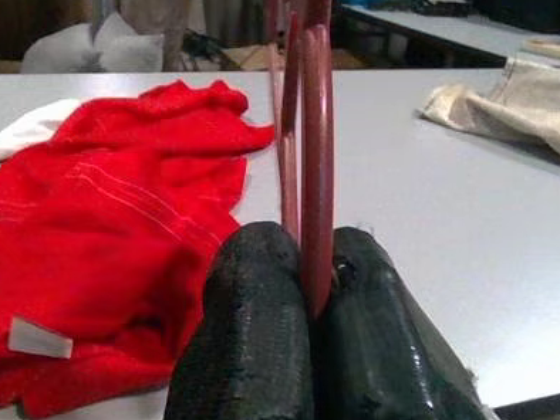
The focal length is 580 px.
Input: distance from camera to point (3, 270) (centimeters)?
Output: Around 26.8 cm.
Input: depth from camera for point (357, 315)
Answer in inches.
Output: 2.7 in or so.
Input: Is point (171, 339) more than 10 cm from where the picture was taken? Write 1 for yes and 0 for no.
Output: 1
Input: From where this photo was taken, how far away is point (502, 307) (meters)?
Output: Around 0.365 m.
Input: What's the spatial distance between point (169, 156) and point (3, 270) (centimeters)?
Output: My estimate is 22.8 cm.
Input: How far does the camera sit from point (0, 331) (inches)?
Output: Maybe 9.6 in.
